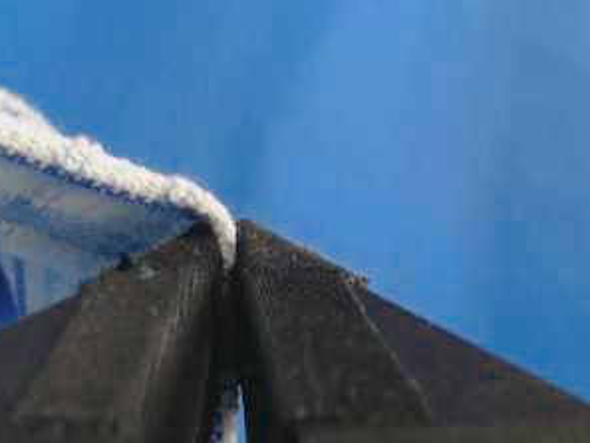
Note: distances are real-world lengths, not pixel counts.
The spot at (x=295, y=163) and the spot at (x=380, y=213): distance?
29 mm
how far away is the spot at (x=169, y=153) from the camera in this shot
300 mm
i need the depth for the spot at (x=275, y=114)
324 mm
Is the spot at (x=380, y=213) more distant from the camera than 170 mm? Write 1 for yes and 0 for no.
1
